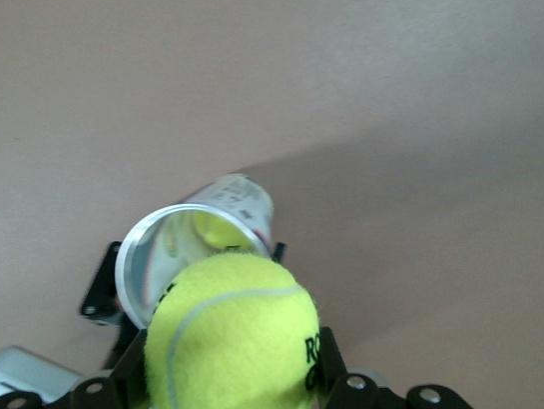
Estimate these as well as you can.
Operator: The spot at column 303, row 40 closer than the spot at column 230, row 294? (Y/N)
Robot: N
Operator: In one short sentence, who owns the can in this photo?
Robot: The photo can't tell us who owns the can.
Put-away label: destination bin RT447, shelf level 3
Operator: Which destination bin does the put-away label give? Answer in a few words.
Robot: Bin RT447
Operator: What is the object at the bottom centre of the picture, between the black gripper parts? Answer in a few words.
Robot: A tennis ball
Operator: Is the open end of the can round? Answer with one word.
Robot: Yes
